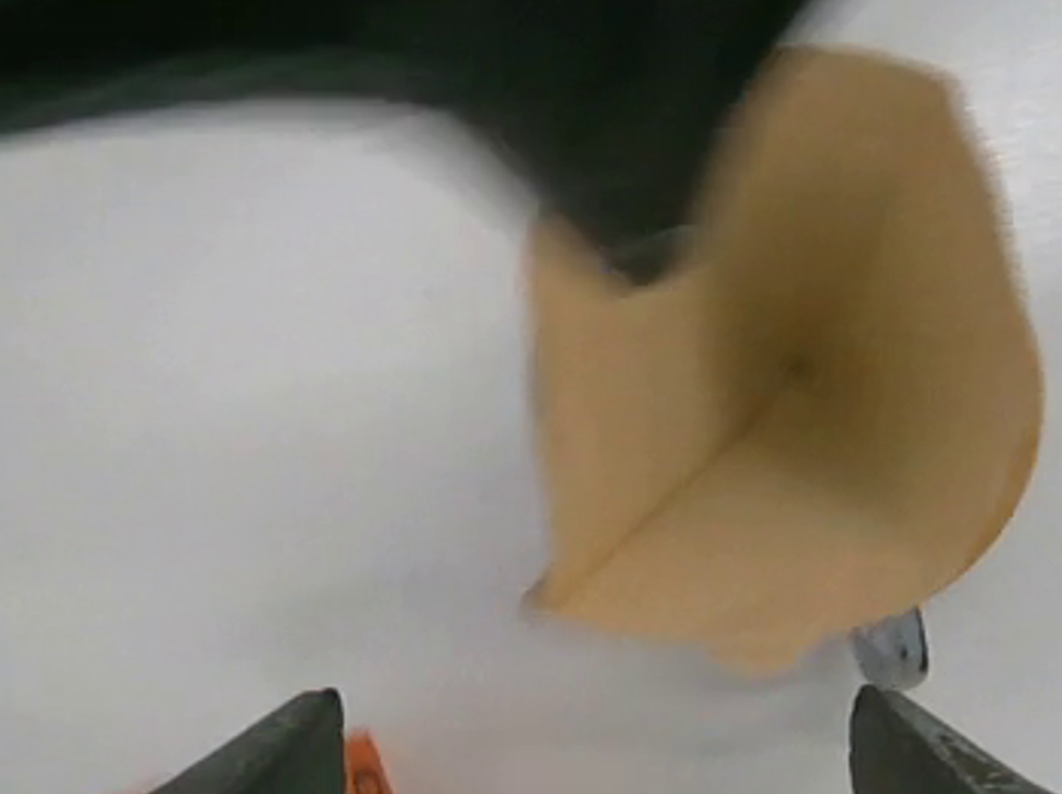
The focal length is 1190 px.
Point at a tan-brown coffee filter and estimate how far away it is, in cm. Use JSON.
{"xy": [792, 430], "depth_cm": 28.2}
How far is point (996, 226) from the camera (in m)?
0.199
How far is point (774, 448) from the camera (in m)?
0.278
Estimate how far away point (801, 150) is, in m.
0.232
